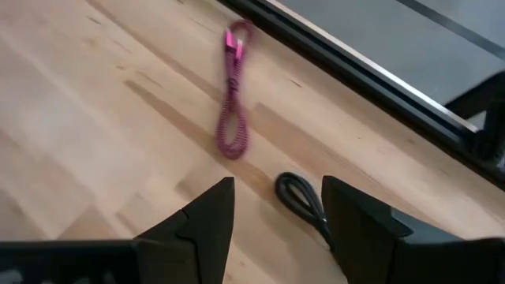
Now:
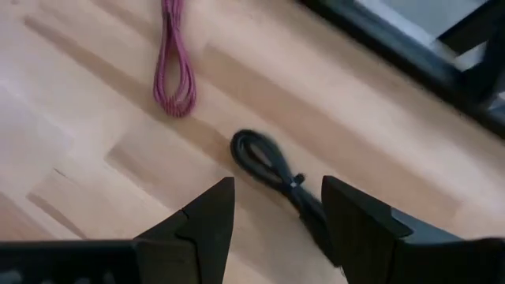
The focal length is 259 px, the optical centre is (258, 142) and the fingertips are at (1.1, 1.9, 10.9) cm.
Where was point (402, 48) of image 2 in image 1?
[416, 113]
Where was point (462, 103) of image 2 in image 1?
[471, 161]
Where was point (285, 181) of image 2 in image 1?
[319, 217]
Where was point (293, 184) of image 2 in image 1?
[325, 219]
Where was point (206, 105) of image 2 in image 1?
[255, 151]
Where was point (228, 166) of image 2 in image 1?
[271, 202]
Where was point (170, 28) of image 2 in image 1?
[230, 89]
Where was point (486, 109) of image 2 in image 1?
[494, 166]
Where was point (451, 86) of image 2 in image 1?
[460, 146]
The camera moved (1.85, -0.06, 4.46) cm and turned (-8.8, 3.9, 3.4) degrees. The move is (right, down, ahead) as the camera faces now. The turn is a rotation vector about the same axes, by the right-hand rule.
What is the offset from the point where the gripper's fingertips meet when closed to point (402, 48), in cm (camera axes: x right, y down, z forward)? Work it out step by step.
Same point in image 1: (416, 113)
Lens distortion: small
Without the rotation = (416, 113) rotated by (8.8, -3.9, -3.4) degrees = (394, 65)
Disparity in y = 65 − 48 = 17 px
Pixels from centre = 65 − 142 = -77 px
Depth = (focal length × move down − pixels from centre × move ahead) / disparity = (259 × (-0.06) − (-77) × 4.46) / 17 = (-15.54 − (-343.42)) / 17 = 327.88 / 17 = 19.3 cm
Right of the camera = (x − centre x) × depth / focal length = (402 − 258) × 19.3 / 259 = 10.7 cm
Down from the camera = (y − centre y) × depth / focal length = (48 − 142) × 19.3 / 259 = -7.0 cm
From the fingertips = (right, down, depth) − fingertips = (10.7, -7.0, 19.3) − (1.1, 1.9, 10.9) = (9.6, -8.9, 8.4) cm
Between the fingers? no
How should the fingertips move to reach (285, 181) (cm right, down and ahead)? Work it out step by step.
Same point in image 1: (319, 217)
Lens distortion: small
Without the rotation = (319, 217) rotated by (8.8, -3.9, -3.4) degrees = (302, 172)
Disparity in x = 302 − 285 = 17 px
Pixels from centre = 302 − 258 = 44 px
Depth = (focal length × move right − pixels from centre × move ahead) / disparity = (259 × 1.85 − 44 × 4.46) / 17 = (479.15 − 196.24) / 17 = 282.91 / 17 = 16.6 cm
Right of the camera = (x − centre x) × depth / focal length = (285 − 258) × 16.6 / 259 = 1.7 cm
Down from the camera = (y − centre y) × depth / focal length = (181 − 142) × 16.6 / 259 = 2.5 cm
From the fingertips = (right, down, depth) − fingertips = (1.7, 2.5, 16.6) − (1.1, 1.9, 10.9) = (0.6, 0.6, 5.7) cm
Between the fingers? no
